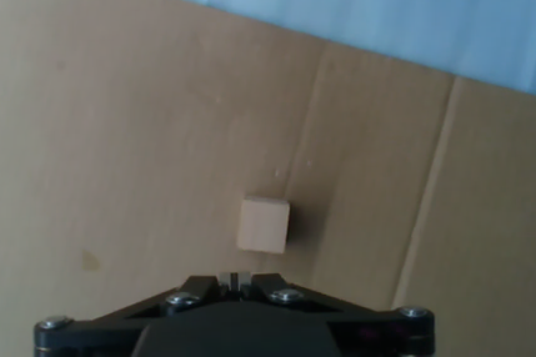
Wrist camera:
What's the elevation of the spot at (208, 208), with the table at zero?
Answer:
0.000 m
